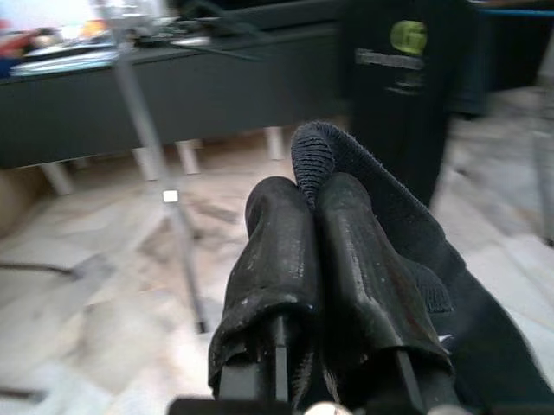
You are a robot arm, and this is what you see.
A string stretched from the point at (62, 55) to the point at (120, 373) would measure 106.2 centimeters.
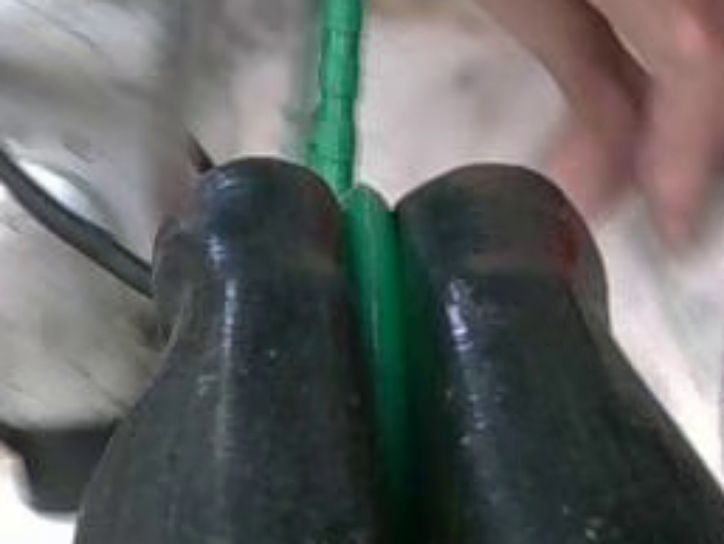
A string stretched from the point at (500, 379) to the point at (145, 195) would measure 20.0 centimeters.
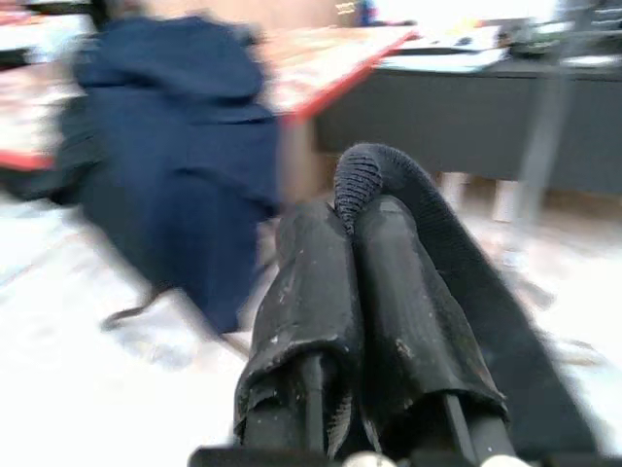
A string stretched from the point at (480, 54) to the point at (436, 289) would measure 143.9 centimeters.
